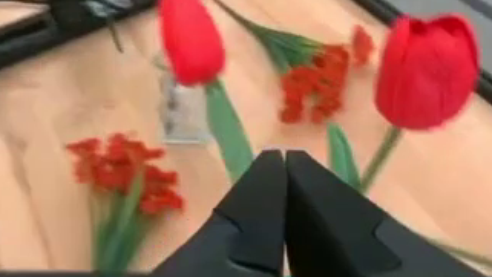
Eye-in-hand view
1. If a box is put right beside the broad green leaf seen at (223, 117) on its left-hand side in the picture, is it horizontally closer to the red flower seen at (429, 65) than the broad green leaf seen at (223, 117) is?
No
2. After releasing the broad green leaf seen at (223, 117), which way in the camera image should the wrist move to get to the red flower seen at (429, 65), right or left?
Right
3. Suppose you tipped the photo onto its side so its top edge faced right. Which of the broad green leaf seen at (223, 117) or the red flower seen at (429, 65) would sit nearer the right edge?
The red flower
